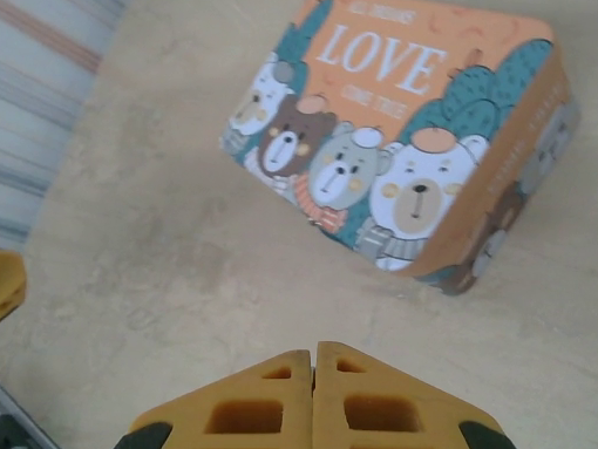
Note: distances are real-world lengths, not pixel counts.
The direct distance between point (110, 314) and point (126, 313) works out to 2.8 cm.
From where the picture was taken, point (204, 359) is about 36.3 cm away.
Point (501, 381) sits 22.6 cm from the camera.
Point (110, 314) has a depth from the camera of 46.7 cm.
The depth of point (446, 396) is 7.3 cm.
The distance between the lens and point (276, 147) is 27.3 cm.
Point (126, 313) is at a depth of 45.0 cm.
